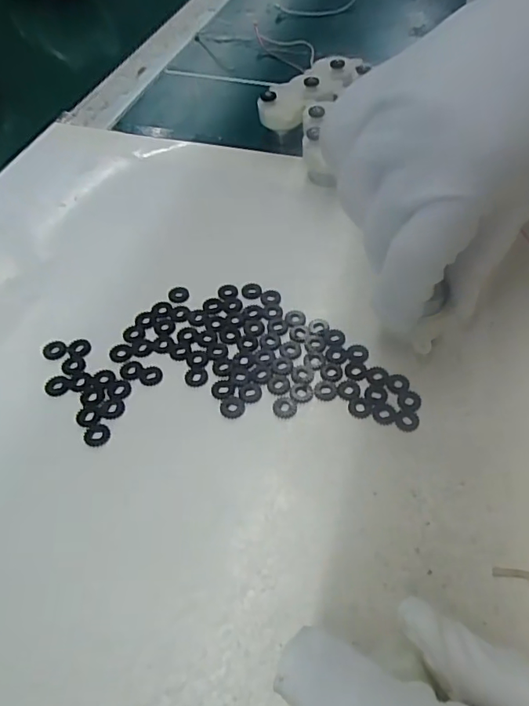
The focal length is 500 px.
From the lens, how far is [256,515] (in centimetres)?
19.9

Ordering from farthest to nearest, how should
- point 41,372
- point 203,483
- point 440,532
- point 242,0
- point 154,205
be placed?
1. point 242,0
2. point 154,205
3. point 41,372
4. point 203,483
5. point 440,532

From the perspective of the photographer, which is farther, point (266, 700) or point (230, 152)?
point (230, 152)

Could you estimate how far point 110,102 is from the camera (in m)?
0.400

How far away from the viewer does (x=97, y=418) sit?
0.753 ft

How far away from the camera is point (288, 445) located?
0.215m

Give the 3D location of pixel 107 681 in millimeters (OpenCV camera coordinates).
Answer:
(-51, 110, 169)

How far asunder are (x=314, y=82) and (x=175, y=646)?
13.62 inches

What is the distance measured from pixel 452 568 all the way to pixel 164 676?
0.353ft

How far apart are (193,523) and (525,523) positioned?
13.0cm

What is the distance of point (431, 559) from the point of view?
182 mm

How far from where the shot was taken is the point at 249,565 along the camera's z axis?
18.8cm

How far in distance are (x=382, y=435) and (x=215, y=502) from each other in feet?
0.254

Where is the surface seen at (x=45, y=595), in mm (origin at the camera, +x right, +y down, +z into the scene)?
(-79, 89, 188)

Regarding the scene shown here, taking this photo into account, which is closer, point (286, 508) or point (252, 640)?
point (252, 640)

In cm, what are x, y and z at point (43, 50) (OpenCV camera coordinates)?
(-23.8, -32.9, 57.4)

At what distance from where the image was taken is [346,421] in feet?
0.723

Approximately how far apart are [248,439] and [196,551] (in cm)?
5.0

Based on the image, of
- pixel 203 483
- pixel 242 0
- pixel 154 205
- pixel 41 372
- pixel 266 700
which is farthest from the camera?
pixel 242 0

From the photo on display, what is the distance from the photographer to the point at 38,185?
33.7 cm

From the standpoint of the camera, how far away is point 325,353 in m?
0.243

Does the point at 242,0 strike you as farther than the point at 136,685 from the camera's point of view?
Yes

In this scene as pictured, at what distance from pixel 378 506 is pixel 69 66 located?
0.621m
